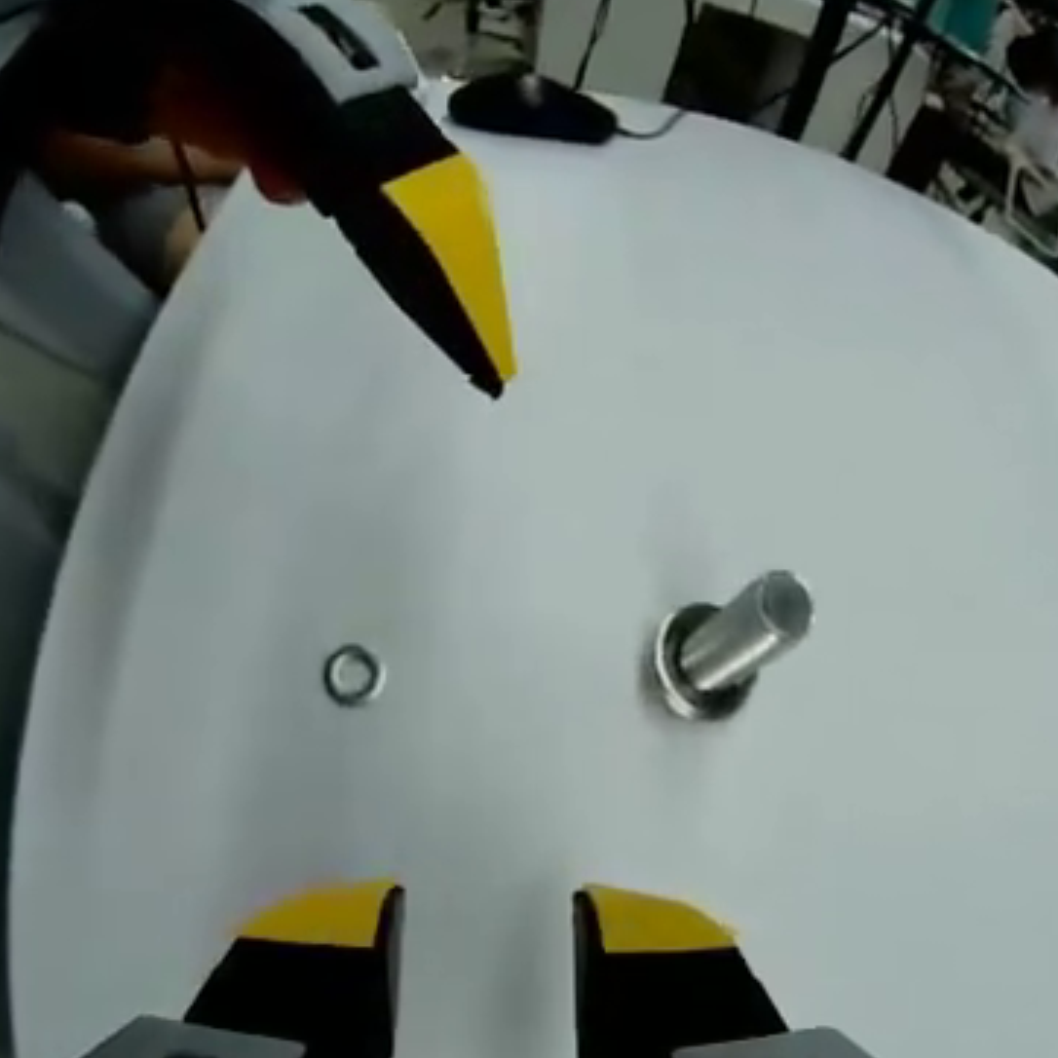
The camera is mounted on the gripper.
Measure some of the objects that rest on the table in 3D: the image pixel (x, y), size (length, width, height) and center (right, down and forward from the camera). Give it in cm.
silver metal bolt: [705, 659]; [3.3, 2.5, 6.6]; [5.2, 3.3, 16.5] cm

